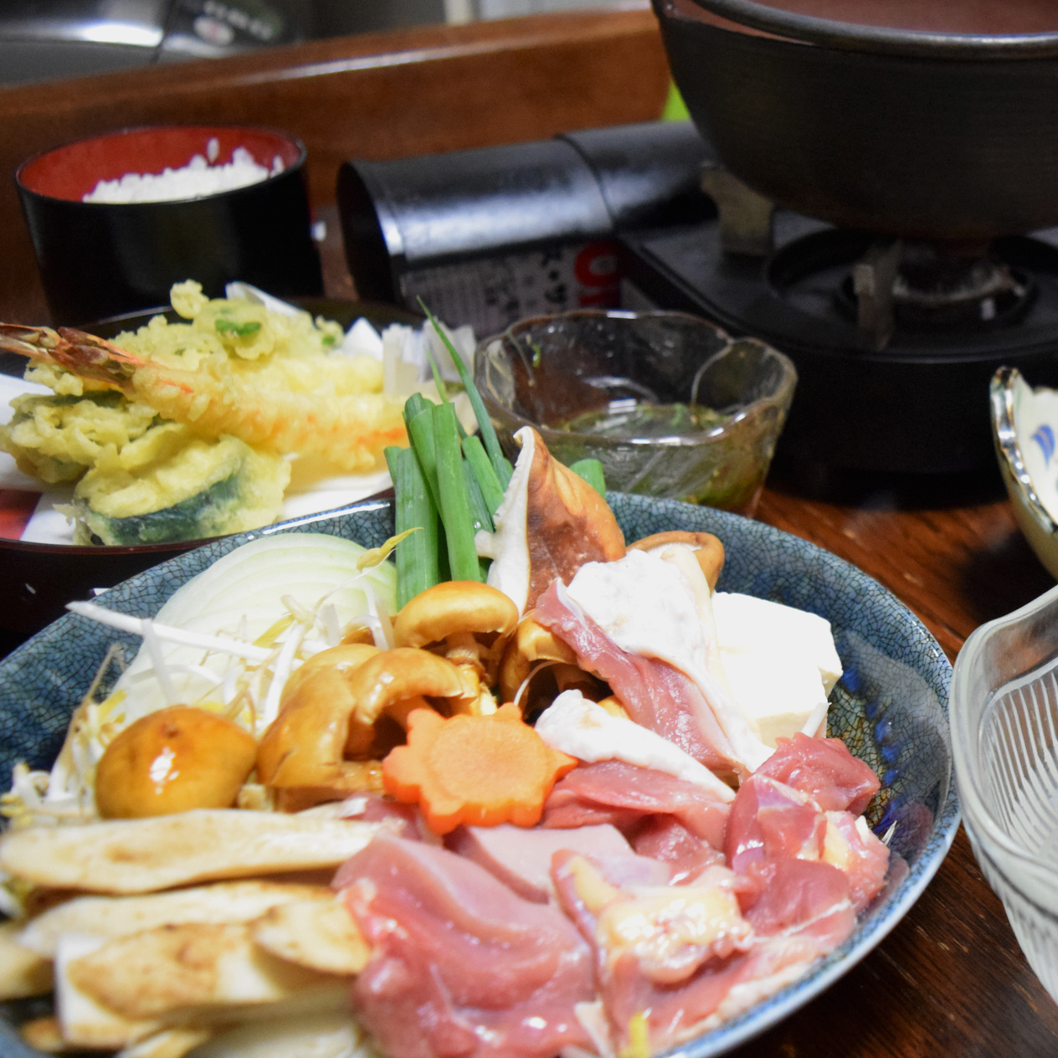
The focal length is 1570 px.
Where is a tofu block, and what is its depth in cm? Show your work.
Location: (777, 664)
Endpoints: (738, 594), (814, 734)
Apparent size = √((814 − 738)² + (734 − 594)²) = 159 px
Physical size ≈ 4.2 cm
Depth = focal length × physical size ÷ apparent size = 1570 × 4.2 ÷ 159 = 41.5 cm
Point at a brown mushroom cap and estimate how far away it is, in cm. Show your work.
Location: (564, 524)
Endpoints: (530, 427), (570, 579)
Apparent size = √((570 − 530)² + (579 − 427)²) = 157 px
Physical size ≈ 4.4 cm
Depth = focal length × physical size ÷ apparent size = 1570 × 4.4 ÷ 157 = 44.0 cm
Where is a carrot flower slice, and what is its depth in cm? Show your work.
Location: (473, 769)
Endpoints: (382, 765), (570, 769)
Apparent size = √((570 − 382)² + (769 − 765)²) = 188 px
Physical size ≈ 4.5 cm
Depth = focal length × physical size ÷ apparent size = 1570 × 4.5 ÷ 188 = 37.6 cm
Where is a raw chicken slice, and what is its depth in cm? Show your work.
Location: (660, 633)
Endpoints: (599, 563), (768, 753)
Apparent size = √((768 − 599)² + (753 − 563)²) = 254 px
Physical size ≈ 6.7 cm
Depth = focal length × physical size ÷ apparent size = 1570 × 6.7 ÷ 254 = 41.4 cm
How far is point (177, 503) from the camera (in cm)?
47.1
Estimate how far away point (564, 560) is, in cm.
44.2
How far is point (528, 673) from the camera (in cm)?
41.6
